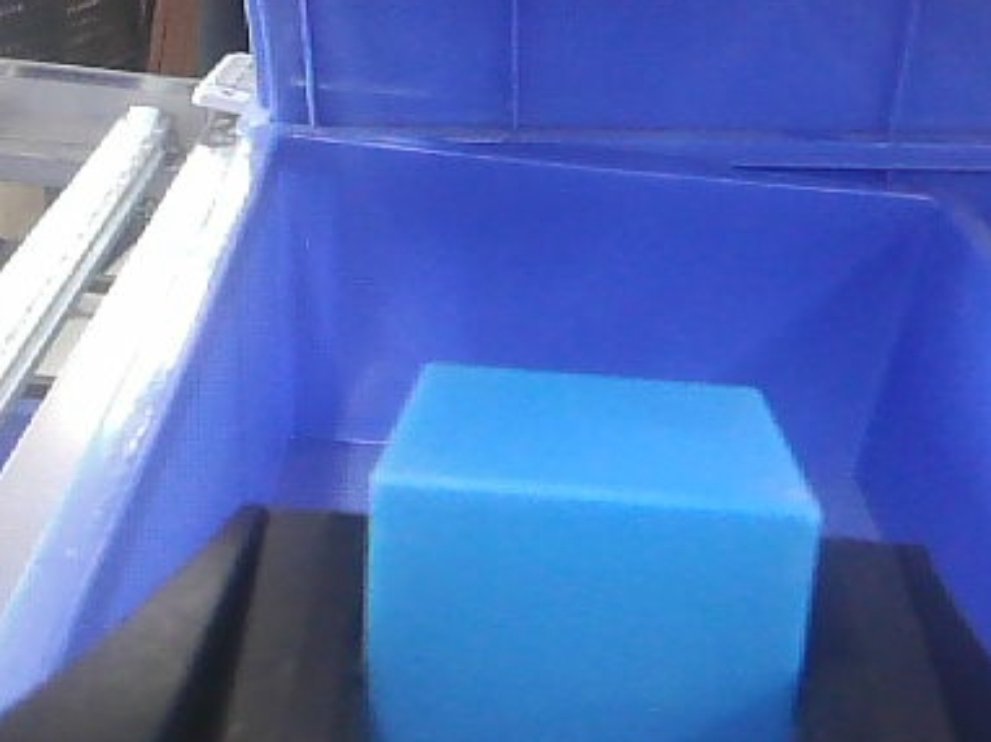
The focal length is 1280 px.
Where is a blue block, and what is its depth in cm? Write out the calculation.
Location: (595, 543)
Opposite edges: (369, 613), (799, 647)
Size in the image = √((799 − 369)² + (647 − 613)²) = 431 px
Real size ≈ 3.3 cm
Distance from the camera = focal length × real size / size in the image = 1280 × 3.3 / 431 = 9.8 cm
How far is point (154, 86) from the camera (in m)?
1.016
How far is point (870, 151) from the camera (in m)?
0.626
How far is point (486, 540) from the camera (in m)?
0.097
